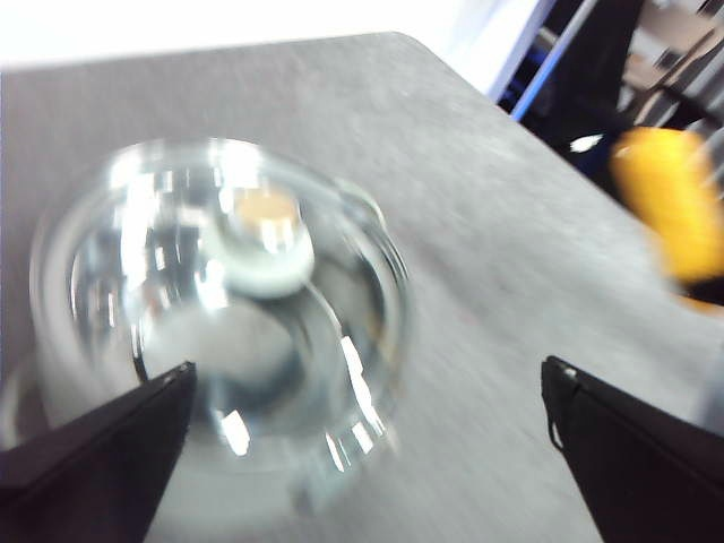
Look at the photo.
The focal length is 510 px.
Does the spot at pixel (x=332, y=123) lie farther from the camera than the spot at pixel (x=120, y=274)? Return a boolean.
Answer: true
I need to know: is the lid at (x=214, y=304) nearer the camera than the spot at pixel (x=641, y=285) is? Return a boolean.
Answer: true
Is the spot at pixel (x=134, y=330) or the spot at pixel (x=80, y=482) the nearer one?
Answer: the spot at pixel (x=80, y=482)
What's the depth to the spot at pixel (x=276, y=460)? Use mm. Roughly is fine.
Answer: 283 mm
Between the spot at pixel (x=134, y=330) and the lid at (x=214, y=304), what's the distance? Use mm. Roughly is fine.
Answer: 60 mm
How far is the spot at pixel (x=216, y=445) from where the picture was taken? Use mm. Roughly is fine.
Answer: 278 mm
